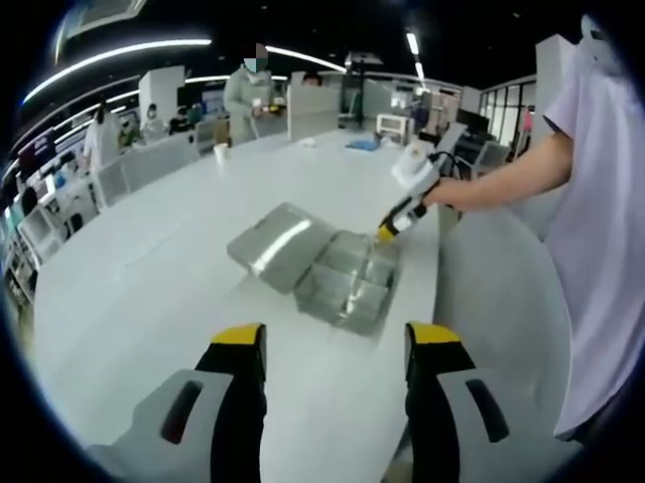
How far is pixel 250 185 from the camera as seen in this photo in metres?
0.677

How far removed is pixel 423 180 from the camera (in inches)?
12.66

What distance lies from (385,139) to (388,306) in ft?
4.082

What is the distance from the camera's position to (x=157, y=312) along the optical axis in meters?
0.257

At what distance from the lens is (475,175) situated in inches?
72.13

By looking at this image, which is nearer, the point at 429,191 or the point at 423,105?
the point at 429,191

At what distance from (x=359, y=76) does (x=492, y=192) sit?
2.412m

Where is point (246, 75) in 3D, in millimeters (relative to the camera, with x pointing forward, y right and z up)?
(1303, -695, 1293)

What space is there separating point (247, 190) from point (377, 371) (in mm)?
615

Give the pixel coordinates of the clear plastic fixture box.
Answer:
(348, 280)

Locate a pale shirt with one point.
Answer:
(605, 231)

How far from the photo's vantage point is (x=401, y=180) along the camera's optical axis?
1.134 ft

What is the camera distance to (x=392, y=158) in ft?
3.328

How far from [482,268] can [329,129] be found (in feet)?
5.445

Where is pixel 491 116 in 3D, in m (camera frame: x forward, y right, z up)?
(3.889, 4.302, 3.158)

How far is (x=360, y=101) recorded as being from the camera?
190.2 centimetres

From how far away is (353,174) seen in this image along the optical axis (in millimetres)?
773

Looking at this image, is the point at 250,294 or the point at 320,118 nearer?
the point at 250,294

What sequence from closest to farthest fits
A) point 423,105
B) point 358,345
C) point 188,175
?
point 358,345
point 188,175
point 423,105
